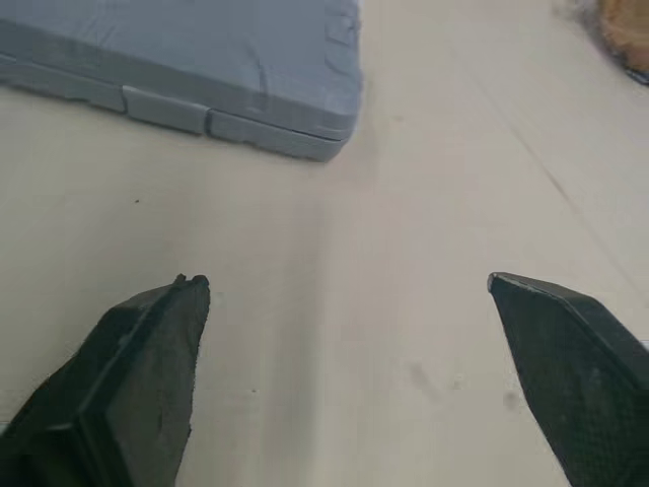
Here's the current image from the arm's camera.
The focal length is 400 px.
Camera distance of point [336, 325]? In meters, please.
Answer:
~0.199 meters
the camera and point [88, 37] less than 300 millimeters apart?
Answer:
Yes
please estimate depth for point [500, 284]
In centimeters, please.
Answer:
~9.7 centimeters
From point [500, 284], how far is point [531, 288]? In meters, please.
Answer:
~0.014 meters
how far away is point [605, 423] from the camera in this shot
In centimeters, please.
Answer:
~6.2 centimeters
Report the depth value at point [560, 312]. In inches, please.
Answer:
~2.9 inches
